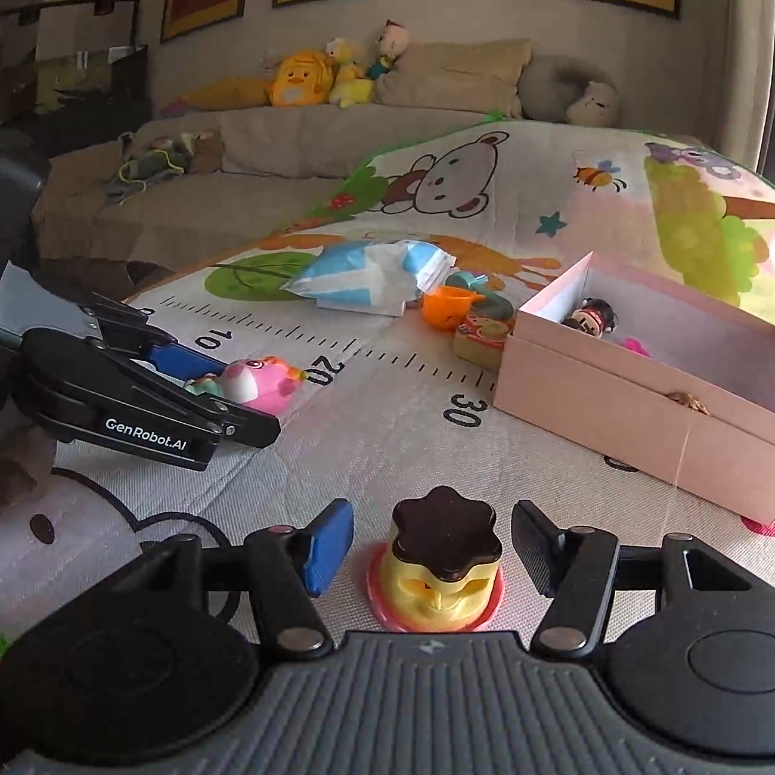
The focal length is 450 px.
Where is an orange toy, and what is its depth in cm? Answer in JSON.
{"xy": [447, 305], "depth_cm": 33.7}
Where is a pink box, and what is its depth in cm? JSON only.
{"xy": [576, 386], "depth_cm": 24.0}
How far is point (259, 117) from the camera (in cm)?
136.2
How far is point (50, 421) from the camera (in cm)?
11.0
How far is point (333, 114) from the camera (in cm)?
125.8
